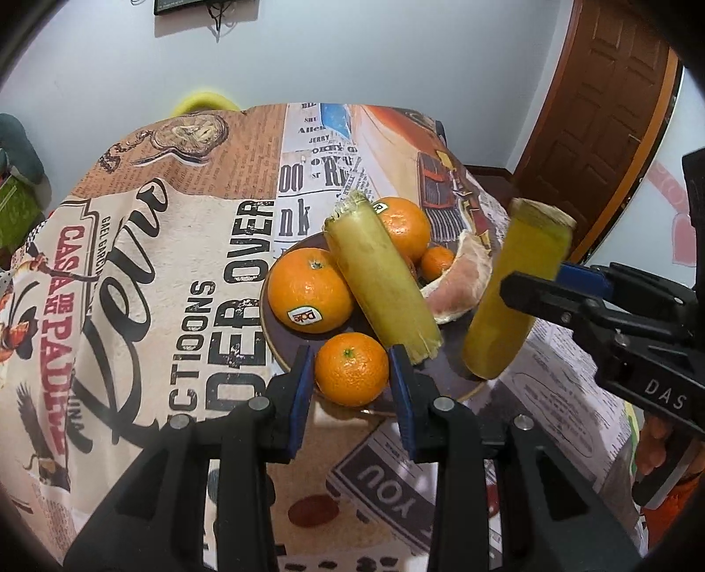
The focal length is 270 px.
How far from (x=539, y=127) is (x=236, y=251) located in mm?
2183

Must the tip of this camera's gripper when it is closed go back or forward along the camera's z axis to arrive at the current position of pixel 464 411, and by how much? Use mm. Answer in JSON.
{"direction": "back", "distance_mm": 58}

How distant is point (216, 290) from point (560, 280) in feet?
0.832

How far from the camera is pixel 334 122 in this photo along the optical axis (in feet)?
1.285

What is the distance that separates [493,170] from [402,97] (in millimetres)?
1096

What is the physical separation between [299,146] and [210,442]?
0.395 metres

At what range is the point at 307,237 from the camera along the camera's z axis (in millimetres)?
274

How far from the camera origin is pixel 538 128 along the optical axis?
1402 mm

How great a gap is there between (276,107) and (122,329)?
0.460 metres

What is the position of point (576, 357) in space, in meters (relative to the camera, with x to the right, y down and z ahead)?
(0.243, 0.081, 0.212)

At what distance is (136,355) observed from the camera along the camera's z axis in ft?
0.501

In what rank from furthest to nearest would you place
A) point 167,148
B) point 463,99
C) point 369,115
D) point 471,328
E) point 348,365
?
point 463,99, point 369,115, point 167,148, point 471,328, point 348,365

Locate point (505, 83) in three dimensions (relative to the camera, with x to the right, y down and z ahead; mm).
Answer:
(983, -1295, 1180)

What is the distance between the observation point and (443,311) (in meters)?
0.196

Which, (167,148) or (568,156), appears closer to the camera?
(167,148)

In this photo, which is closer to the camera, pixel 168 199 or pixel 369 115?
pixel 168 199

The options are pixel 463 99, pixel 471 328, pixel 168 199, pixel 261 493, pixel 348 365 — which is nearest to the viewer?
pixel 261 493

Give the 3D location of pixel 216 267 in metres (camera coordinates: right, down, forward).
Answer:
(-0.125, -0.015, 0.225)

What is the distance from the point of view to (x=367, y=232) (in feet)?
0.513

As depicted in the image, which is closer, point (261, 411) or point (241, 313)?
point (261, 411)

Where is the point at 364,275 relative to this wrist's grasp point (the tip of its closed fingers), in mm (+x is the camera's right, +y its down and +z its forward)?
(7, -40, 28)

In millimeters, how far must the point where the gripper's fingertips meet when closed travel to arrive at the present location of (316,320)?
44

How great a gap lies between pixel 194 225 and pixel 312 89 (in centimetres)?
107.8

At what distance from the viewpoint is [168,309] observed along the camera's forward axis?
0.186m

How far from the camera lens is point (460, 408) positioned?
73 millimetres

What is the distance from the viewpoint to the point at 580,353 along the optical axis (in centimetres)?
21.8

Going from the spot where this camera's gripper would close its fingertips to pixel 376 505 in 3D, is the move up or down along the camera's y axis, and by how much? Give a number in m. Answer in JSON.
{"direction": "down", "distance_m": 0.102}
